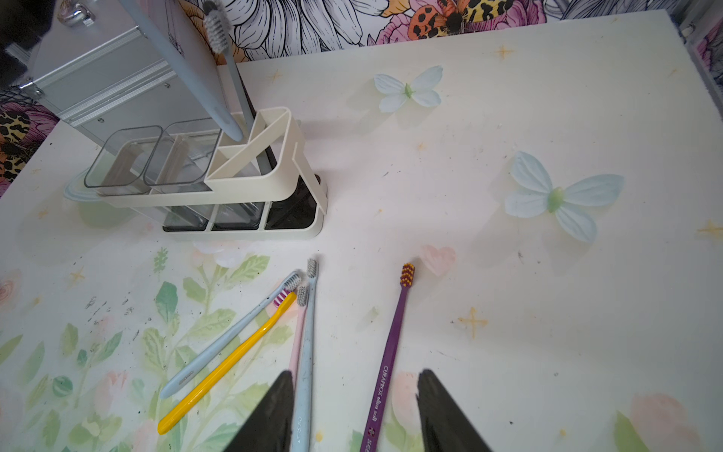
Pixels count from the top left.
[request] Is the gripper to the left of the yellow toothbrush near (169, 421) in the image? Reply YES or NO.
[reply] NO
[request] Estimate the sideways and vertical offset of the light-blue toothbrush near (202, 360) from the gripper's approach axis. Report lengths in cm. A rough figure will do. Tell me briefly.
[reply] Move the gripper 17cm left and 15cm down.
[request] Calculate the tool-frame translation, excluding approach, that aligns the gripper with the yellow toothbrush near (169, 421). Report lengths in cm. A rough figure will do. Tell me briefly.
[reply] Shift 19cm left and 18cm down.
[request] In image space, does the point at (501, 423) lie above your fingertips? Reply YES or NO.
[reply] NO.
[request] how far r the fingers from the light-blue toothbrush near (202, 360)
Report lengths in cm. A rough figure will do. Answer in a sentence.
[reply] Right now, the light-blue toothbrush near (202, 360) is 26cm from the gripper tips.
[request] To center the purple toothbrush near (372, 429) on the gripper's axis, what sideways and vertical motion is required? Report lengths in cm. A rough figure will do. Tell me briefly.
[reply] It's 1cm right and 15cm down.
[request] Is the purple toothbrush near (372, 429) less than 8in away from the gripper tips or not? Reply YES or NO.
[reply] YES
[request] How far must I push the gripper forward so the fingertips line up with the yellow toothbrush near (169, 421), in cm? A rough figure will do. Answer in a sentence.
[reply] Along where the gripper points, the separation between its tips and the yellow toothbrush near (169, 421) is 9cm.
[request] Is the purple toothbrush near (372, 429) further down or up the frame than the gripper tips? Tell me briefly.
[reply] The purple toothbrush near (372, 429) is further down in the frame.
